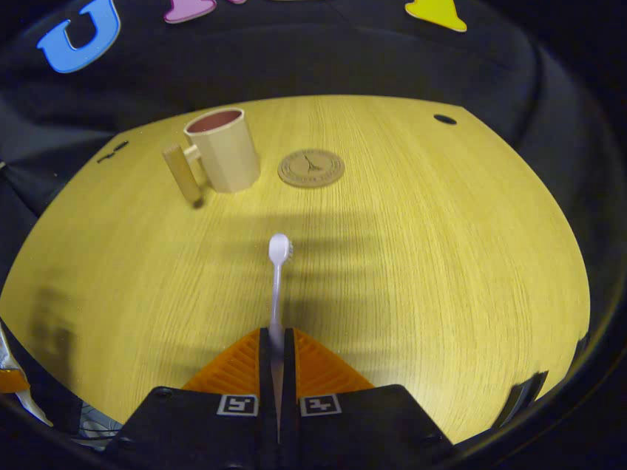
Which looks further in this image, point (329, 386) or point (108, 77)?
point (108, 77)

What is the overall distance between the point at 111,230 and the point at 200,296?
21.9 cm

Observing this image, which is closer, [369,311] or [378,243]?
[369,311]

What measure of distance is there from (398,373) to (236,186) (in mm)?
283

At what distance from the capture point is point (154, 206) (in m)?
0.283

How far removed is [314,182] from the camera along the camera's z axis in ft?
0.932

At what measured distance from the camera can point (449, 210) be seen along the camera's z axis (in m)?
0.250

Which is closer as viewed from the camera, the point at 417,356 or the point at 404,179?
the point at 417,356

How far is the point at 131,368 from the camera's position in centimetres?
14.1

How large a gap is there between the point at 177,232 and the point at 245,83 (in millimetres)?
455

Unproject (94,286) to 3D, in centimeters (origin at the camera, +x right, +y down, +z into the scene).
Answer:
(-27.0, 7.8, 19.8)

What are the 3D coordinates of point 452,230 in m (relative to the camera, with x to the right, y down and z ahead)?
(0.156, -0.005, 0.232)

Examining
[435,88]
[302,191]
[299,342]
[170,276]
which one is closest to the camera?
[299,342]

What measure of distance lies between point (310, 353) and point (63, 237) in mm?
504

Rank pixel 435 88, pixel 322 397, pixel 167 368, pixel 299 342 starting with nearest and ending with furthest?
1. pixel 322 397
2. pixel 299 342
3. pixel 167 368
4. pixel 435 88

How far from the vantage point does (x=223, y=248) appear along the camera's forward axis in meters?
0.230

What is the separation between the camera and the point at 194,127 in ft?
0.790

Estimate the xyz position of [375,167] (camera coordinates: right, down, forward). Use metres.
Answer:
(0.086, -0.101, 0.303)

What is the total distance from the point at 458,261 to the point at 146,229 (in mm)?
367

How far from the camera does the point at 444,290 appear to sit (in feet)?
0.627

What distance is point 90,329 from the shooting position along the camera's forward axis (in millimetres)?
160

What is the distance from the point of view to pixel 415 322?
0.175 m

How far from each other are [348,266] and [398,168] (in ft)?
0.589
